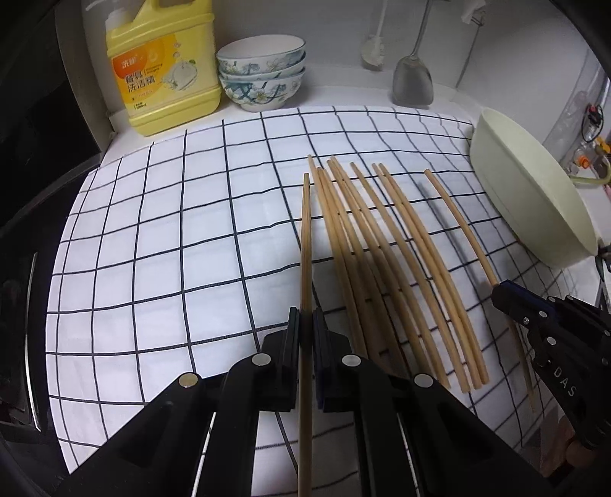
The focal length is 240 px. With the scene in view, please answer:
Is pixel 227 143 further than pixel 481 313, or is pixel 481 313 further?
pixel 227 143

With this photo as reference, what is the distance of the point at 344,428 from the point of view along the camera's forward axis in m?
0.117

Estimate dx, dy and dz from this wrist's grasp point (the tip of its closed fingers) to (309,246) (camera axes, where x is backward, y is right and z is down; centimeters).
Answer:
(-3.3, 0.3, -4.1)

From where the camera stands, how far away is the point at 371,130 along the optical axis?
26.2 cm

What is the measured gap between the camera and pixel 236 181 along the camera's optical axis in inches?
8.15

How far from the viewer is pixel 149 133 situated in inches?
9.71

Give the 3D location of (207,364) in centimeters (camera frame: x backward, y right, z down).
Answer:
(-13.2, -6.4, 7.1)

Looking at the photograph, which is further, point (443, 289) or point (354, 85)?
point (354, 85)

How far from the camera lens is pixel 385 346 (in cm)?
14.5

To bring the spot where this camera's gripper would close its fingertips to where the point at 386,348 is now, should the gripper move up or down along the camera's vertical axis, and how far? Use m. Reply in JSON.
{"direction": "down", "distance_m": 0.028}

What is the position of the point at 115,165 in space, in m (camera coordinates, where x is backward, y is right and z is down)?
(-0.206, -0.238, -0.113)

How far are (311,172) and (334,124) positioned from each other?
0.093 m

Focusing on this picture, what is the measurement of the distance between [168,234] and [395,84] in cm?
40.0

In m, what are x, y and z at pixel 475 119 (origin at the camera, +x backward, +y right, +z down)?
(-0.376, 0.405, -0.322)

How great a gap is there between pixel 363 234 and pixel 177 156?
0.211 meters

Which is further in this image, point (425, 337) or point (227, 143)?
point (227, 143)

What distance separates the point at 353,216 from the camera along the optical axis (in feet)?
0.642

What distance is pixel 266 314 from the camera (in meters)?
0.152

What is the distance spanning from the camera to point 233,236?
0.179m

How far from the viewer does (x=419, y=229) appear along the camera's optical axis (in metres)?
0.194

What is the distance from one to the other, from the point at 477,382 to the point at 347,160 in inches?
9.68

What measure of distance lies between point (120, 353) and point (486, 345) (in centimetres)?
29.7

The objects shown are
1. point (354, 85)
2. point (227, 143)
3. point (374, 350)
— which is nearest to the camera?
point (374, 350)

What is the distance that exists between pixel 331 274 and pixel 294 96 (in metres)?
0.305

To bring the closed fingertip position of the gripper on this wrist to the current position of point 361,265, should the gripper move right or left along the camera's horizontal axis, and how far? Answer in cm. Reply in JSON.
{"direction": "right", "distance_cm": 4.2}

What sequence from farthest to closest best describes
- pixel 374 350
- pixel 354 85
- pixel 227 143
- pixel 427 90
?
1. pixel 354 85
2. pixel 427 90
3. pixel 227 143
4. pixel 374 350

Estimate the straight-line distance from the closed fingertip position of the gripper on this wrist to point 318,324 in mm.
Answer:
28
